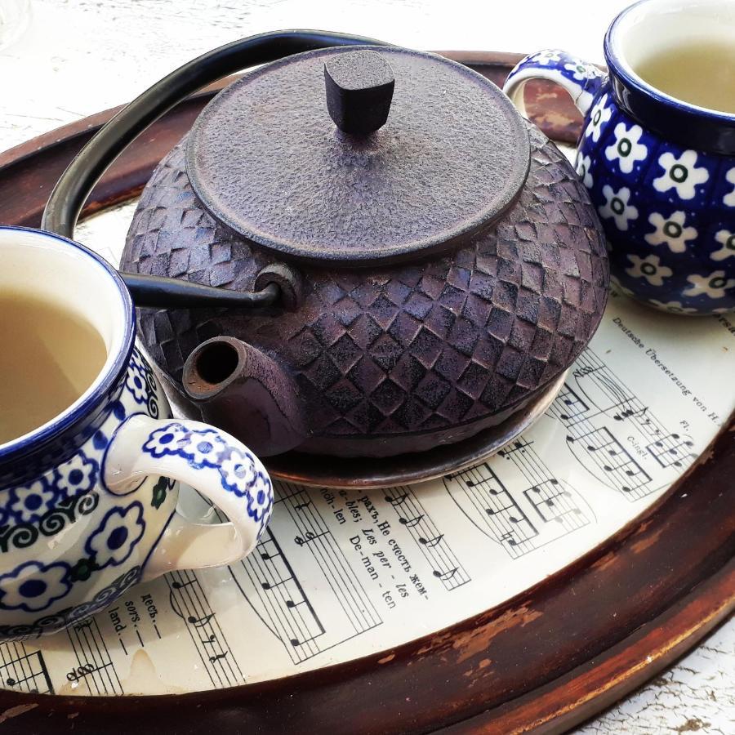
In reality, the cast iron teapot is 16.0cm wide.
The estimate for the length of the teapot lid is 9.9cm.
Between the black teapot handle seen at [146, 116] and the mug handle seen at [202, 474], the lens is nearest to the mug handle.
